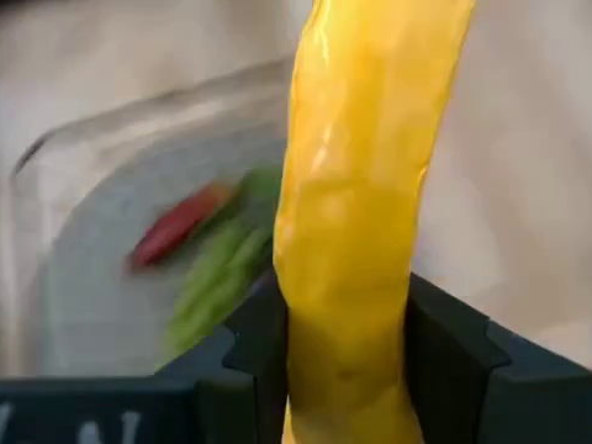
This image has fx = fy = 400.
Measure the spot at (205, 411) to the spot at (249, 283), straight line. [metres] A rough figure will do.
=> 0.29 meters.
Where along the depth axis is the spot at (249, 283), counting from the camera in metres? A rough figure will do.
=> 0.32 meters.
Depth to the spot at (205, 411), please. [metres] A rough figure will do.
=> 0.03 meters.
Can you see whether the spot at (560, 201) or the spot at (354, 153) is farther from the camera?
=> The spot at (560, 201).
